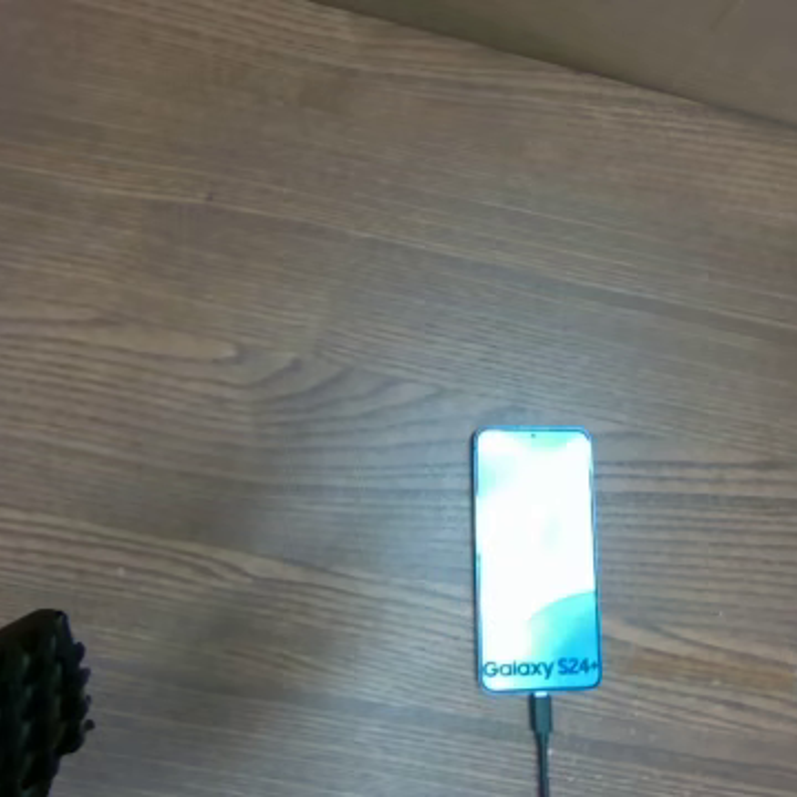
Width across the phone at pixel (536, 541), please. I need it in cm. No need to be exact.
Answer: 7 centimeters
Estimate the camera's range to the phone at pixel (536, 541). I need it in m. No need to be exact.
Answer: 0.44 meters
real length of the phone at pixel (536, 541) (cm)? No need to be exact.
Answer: 16 centimeters
